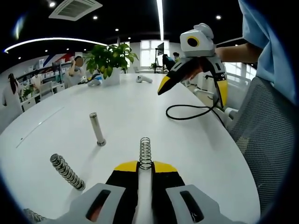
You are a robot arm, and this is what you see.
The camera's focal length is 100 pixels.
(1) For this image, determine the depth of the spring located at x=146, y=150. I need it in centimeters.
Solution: 14.6
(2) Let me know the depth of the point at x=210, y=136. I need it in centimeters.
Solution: 17.1
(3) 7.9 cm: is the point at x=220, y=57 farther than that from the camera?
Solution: yep
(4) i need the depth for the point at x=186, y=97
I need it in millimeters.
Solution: 408
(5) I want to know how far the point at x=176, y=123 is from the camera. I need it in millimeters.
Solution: 220
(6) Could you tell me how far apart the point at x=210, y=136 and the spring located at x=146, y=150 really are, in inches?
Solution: 5.3
